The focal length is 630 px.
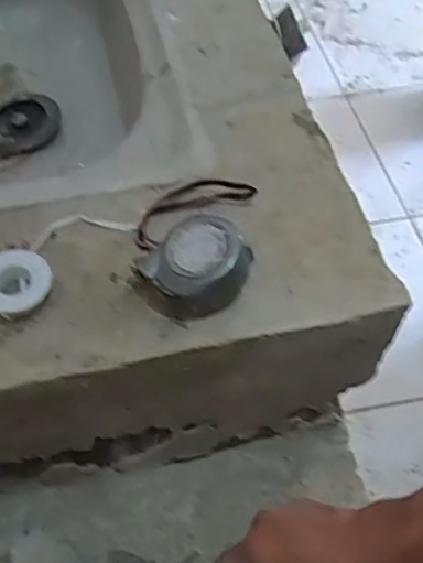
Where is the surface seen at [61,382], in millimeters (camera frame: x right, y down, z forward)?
(-98, 67, 400)

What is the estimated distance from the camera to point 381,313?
0.437 m

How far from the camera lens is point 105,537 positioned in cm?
51.1

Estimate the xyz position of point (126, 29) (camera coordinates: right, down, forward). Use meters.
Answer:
(-0.089, -0.257, 0.669)

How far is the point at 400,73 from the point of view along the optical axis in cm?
215.5

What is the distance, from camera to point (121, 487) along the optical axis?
529mm

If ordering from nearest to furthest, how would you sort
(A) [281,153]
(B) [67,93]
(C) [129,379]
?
(C) [129,379], (A) [281,153], (B) [67,93]

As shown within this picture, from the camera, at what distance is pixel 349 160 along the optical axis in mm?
1873

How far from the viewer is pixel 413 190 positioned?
5.870ft

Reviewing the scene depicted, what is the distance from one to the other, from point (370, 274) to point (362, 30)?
2.107 m

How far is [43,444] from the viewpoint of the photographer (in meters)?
0.460

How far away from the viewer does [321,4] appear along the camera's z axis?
2420 millimetres

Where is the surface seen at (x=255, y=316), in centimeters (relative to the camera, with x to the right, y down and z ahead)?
(2.9, 2.5, 43.1)

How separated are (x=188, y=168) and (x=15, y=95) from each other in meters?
0.354

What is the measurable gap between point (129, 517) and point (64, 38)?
606mm

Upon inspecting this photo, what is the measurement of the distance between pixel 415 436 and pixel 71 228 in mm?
1091

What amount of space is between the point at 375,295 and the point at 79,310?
0.206 meters

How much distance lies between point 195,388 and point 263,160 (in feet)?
0.653

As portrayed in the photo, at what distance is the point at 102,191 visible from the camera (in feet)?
1.647

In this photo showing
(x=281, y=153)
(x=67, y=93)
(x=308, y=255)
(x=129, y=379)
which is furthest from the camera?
(x=67, y=93)

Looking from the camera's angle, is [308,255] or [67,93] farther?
[67,93]

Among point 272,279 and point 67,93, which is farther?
point 67,93
